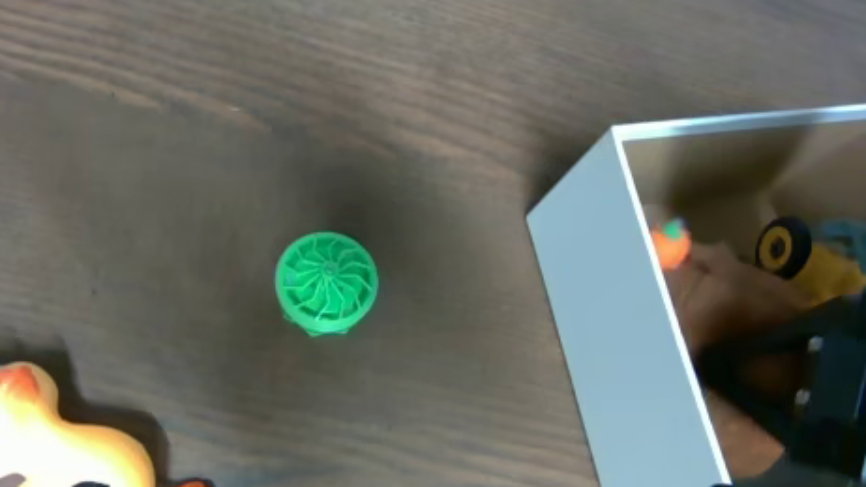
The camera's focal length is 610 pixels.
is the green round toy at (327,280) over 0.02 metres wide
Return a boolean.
true
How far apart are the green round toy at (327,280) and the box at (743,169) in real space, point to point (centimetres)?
about 24.0 centimetres
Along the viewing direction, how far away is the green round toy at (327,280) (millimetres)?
about 301 millimetres
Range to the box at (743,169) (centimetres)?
about 33.8 centimetres
